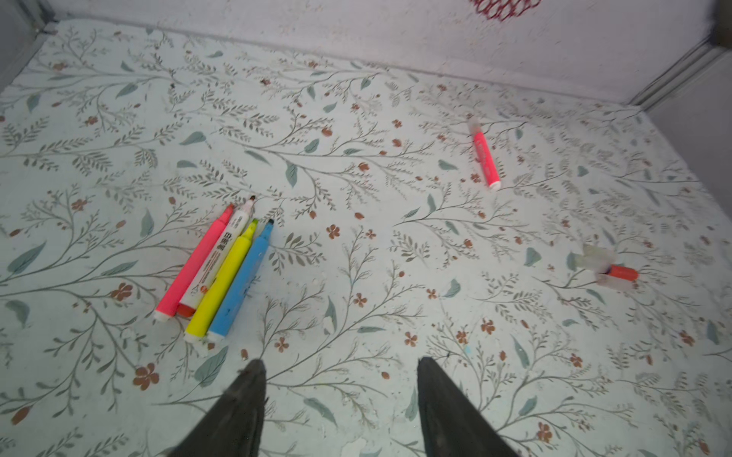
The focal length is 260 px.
For the spot at pixel (637, 139) and the spot at pixel (498, 174), whose distance to the camera is larger?
Answer:
Of the spot at pixel (637, 139) and the spot at pixel (498, 174), the camera is farther from the spot at pixel (637, 139).
Estimate the distance that separates the floral-print tabletop near (395, 257) and the spot at pixel (122, 100).
Answer:
The spot at pixel (122, 100) lies at a distance from the floral-print tabletop near (395, 257) of about 396 mm.
depth check: the floral-print tabletop near (395, 257) beyond the spot at pixel (546, 163)?
Answer:
No
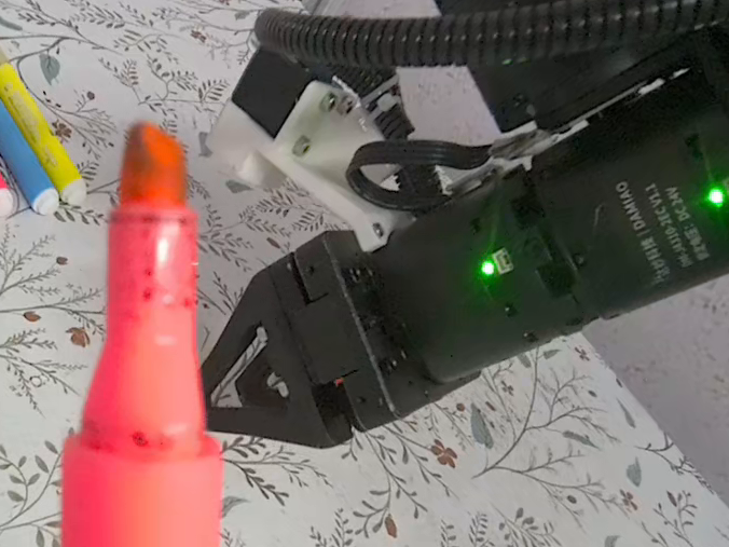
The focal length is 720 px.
For the spot at pixel (124, 347) and the spot at pixel (331, 535), whose distance to the camera is larger?
Answer:
Of the spot at pixel (124, 347) and the spot at pixel (331, 535), the camera is farther from the spot at pixel (331, 535).
Estimate the distance that separates the spot at pixel (124, 347) and the spot at pixel (331, 535).
Answer:
The spot at pixel (331, 535) lies at a distance from the spot at pixel (124, 347) of about 311 mm.
depth check: the spot at pixel (472, 289) beyond the spot at pixel (440, 470)?
Answer:
No
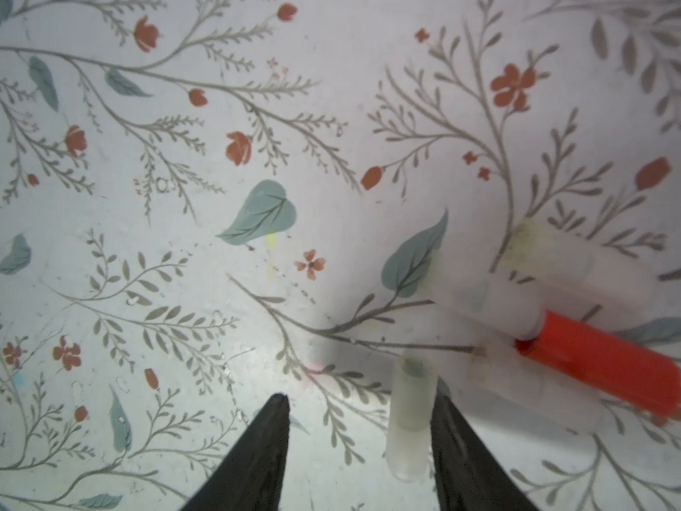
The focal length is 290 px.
For the spot at pixel (127, 248) and the spot at pixel (50, 446), whose distance to the camera is larger?
Answer:
Of the spot at pixel (127, 248) and the spot at pixel (50, 446), the camera is farther from the spot at pixel (50, 446).
Estimate the distance that separates the spot at pixel (610, 492) and the spot at pixel (50, 446).
Answer:
The spot at pixel (50, 446) lies at a distance from the spot at pixel (610, 492) of about 252 mm.
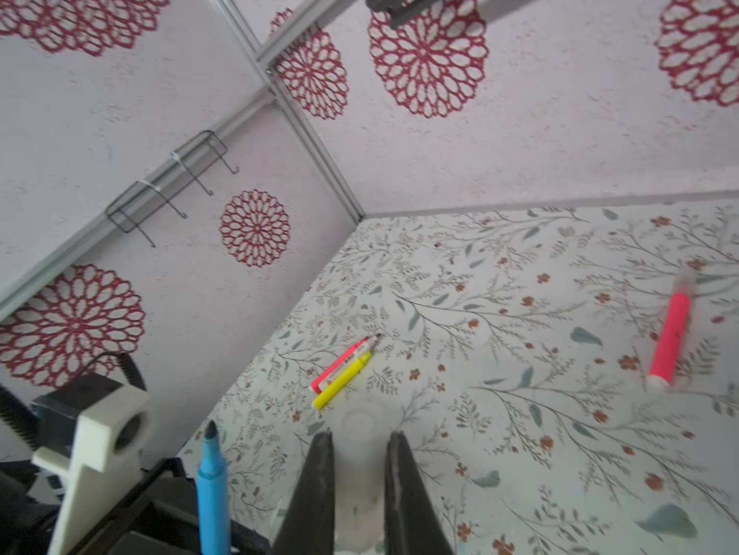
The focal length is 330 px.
For the yellow pen near (345, 379) and the pink pen near (670, 335), whose distance to the camera is larger?
Answer:
Of the yellow pen near (345, 379) and the pink pen near (670, 335), the camera is farther from the yellow pen.
Estimate the distance that separates the spot at pixel (715, 167) and the spot at pixel (562, 262).
Answer:
The spot at pixel (562, 262) lies at a distance from the spot at pixel (715, 167) of about 205 mm.
